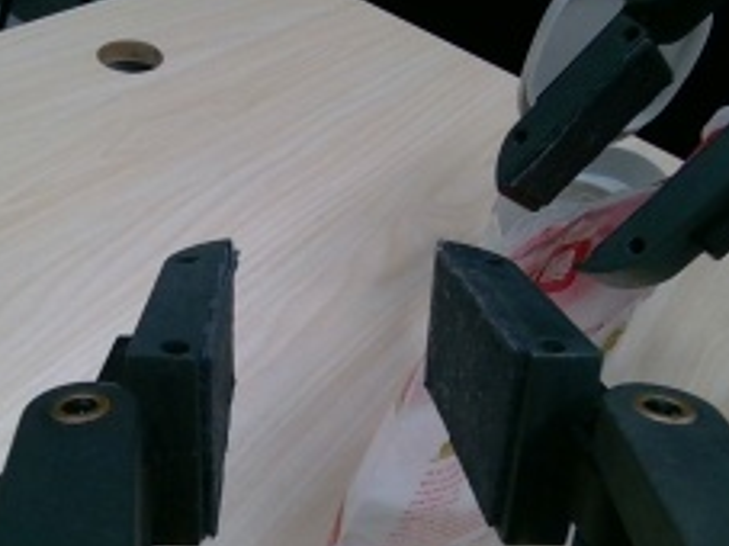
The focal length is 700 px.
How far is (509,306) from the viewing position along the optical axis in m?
0.092

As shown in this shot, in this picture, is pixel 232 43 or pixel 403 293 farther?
pixel 232 43

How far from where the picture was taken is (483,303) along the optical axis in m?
0.093

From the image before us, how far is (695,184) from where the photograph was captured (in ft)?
0.439

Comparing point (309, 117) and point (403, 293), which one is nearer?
point (403, 293)

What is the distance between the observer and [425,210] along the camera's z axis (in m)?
0.464

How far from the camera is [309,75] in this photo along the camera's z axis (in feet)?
1.814

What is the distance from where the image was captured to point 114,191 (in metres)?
0.409

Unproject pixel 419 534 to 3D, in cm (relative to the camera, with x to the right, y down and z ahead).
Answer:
(1.8, 8.6, 23.0)

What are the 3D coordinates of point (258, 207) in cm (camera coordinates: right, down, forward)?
(-6.6, -4.0, 42.8)

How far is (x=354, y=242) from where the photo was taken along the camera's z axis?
0.426 m

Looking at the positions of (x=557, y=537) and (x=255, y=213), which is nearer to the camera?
(x=557, y=537)

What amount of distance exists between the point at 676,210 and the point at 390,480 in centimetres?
11.3

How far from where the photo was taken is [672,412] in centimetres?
7.7

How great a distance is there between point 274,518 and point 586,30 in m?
0.259

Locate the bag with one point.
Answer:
(444, 464)

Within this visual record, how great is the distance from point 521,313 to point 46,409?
0.057 metres

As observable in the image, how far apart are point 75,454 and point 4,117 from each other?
0.443 metres
